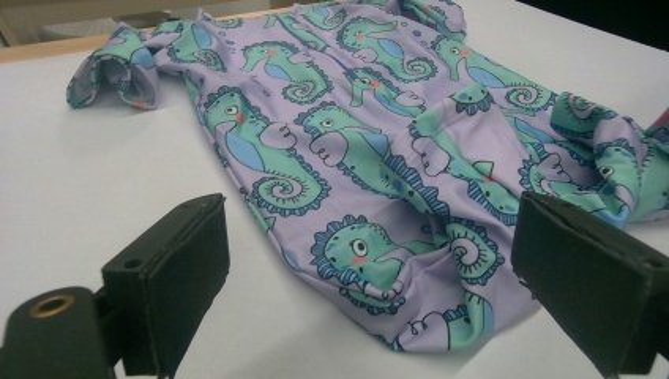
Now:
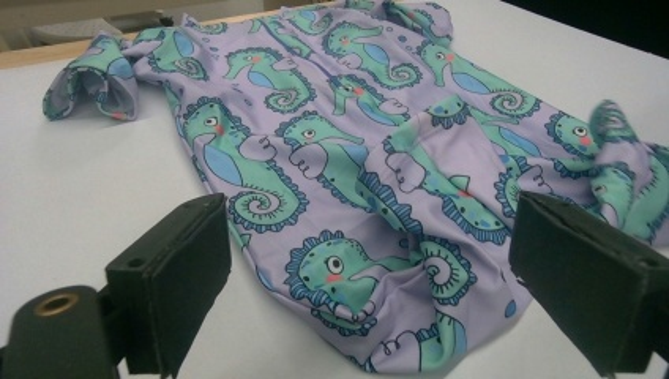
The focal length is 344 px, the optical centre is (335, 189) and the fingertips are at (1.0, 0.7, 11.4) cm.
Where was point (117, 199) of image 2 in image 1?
[141, 184]
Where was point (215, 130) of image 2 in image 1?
[236, 118]
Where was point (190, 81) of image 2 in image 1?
[210, 71]
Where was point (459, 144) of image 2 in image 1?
[483, 130]
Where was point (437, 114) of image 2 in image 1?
[462, 100]
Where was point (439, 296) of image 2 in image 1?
[467, 276]
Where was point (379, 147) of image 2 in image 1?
[404, 132]
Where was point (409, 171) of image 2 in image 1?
[433, 156]
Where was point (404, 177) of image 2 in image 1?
[429, 161]
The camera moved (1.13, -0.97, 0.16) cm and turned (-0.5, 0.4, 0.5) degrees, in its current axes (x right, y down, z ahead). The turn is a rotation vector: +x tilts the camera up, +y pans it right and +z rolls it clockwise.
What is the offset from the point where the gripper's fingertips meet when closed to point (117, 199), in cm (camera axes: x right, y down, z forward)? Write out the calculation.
In image 1: (141, 184)
Lens distortion: small
Corrected for the turn = (141, 184) rotated by (0.5, -0.4, -0.5) degrees = (138, 183)
Disparity in x = 138 - 117 = 21 px
Pixels from centre = 138 - 335 = -197 px
Depth = (focal length · move right - pixels from centre · move ahead) / disparity = (344 · 1.13 - (-197) · 0.16) / 21 = (388.72 - (-31.52)) / 21 = 420.24 / 21 = 20.0 cm
Right of the camera = (x - centre x) · depth / focal length = (117 - 335) · 20.0 / 344 = -12.7 cm
Down from the camera = (y - centre y) · depth / focal length = (199 - 189) · 20.0 / 344 = 0.6 cm
Offset = (right, down, depth) - fingertips = (-12.7, 0.6, 20.0) - (1.0, 0.7, 11.4) = (-13.7, -0.1, 8.6) cm
Is that point where the fingertips would close? no
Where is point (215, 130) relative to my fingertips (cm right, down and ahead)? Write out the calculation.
In image 1: (236, 118)
Lens distortion: small
Corrected for the turn = (236, 118) rotated by (0.5, -0.4, -0.5) degrees = (233, 116)
Disparity in x = 233 - 215 = 18 px
Pixels from centre = 233 - 335 = -102 px
Depth = (focal length · move right - pixels from centre · move ahead) / disparity = (344 · 1.13 - (-102) · 0.16) / 18 = (388.72 - (-16.32)) / 18 = 405.04 / 18 = 22.5 cm
Right of the camera = (x - centre x) · depth / focal length = (215 - 335) · 22.5 / 344 = -7.8 cm
Down from the camera = (y - centre y) · depth / focal length = (130 - 189) · 22.5 / 344 = -3.9 cm
Offset = (right, down, depth) - fingertips = (-7.8, -3.9, 22.5) - (1.0, 0.7, 11.4) = (-8.8, -4.6, 11.1) cm
Is that point where the fingertips would close? no
